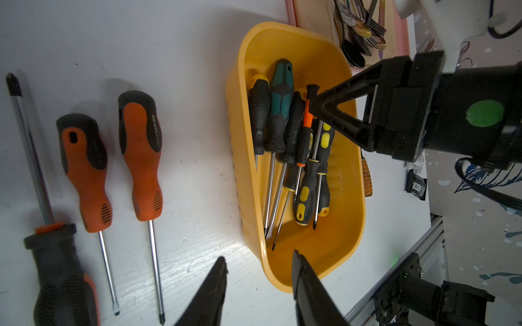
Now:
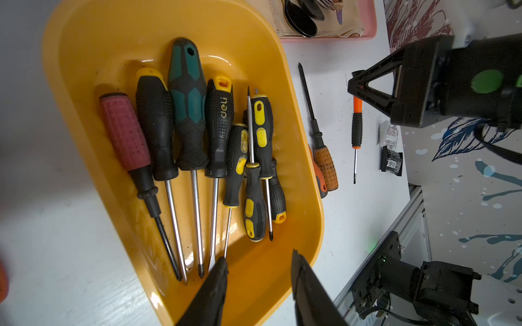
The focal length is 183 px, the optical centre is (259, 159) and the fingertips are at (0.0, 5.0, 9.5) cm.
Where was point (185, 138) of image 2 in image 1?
[275, 127]
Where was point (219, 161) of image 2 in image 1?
[292, 151]
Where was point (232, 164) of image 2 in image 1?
[299, 156]
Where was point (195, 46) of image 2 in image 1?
[291, 65]
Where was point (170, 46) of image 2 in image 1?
[275, 63]
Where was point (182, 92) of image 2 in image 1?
[280, 95]
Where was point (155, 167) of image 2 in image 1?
[252, 144]
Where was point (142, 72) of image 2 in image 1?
[258, 76]
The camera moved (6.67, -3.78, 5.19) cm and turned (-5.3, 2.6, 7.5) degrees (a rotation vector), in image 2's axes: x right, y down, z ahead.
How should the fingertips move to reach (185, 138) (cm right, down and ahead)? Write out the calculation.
In image 1: (275, 127)
Lens distortion: small
Corrected for the turn = (275, 127) rotated by (5.3, -2.6, -7.5) degrees = (261, 108)
Parallax in x = 261 − 185 = 76 px
Pixels from centre = 261 − 259 = 2 px
Depth = (focal length × move right − pixels from centre × move ahead) / parallax = (183 × 6.67 − 2 × 5.19) / 76 = (1220.61 − 10.38) / 76 = 1210.23 / 76 = 15.9 cm
Right of the camera = (x − centre x) × depth / focal length = (185 − 259) × 15.9 / 183 = -6.4 cm
Down from the camera = (y − centre y) × depth / focal length = (138 − 159) × 15.9 / 183 = -1.8 cm
Offset = (right, down, depth) − fingertips = (-6.4, -1.8, 15.9) − (0.0, 5.0, 9.5) = (-6.4, -6.8, 6.4) cm
Between the fingers? no
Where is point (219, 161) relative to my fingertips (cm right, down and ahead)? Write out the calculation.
In image 1: (292, 151)
Lens distortion: small
Corrected for the turn = (292, 151) rotated by (5.3, -2.6, -7.5) degrees = (281, 130)
Parallax in x = 281 − 219 = 62 px
Pixels from centre = 281 − 259 = 22 px
Depth = (focal length × move right − pixels from centre × move ahead) / parallax = (183 × 6.67 − 22 × 5.19) / 62 = (1220.61 − 114.18) / 62 = 1106.43 / 62 = 17.8 cm
Right of the camera = (x − centre x) × depth / focal length = (219 − 259) × 17.8 / 183 = -3.9 cm
Down from the camera = (y − centre y) × depth / focal length = (161 − 159) × 17.8 / 183 = 0.2 cm
Offset = (right, down, depth) − fingertips = (-3.9, 0.2, 17.8) − (0.0, 5.0, 9.5) = (-3.9, -4.8, 8.3) cm
Between the fingers? no
